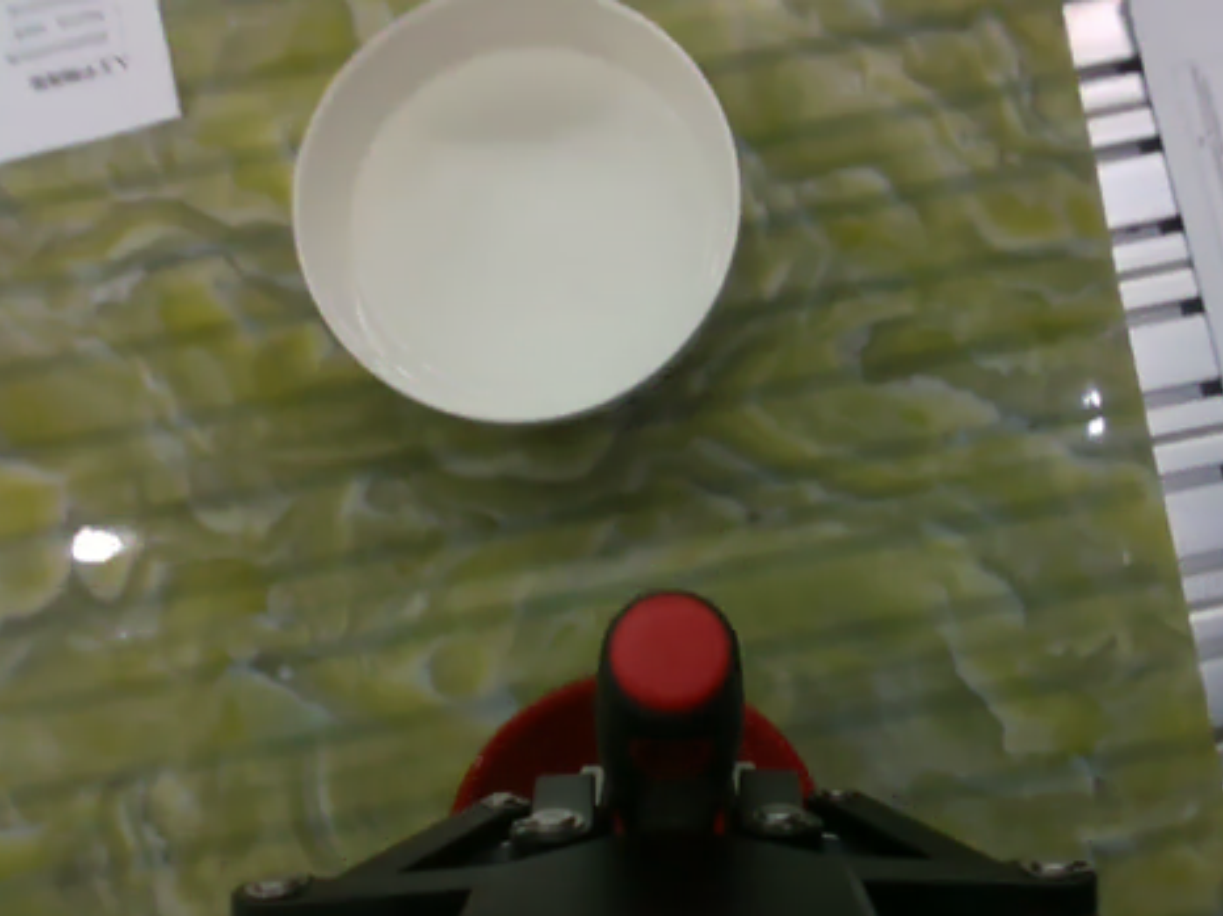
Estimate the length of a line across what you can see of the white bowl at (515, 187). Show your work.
Physical size ~ 18.2 cm
Edge pixels: (295, 211), (738, 211)
Size in pixels = 738 - 295 = 443 px
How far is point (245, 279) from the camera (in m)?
0.567
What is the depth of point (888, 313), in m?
0.561
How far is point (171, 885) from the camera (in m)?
0.552
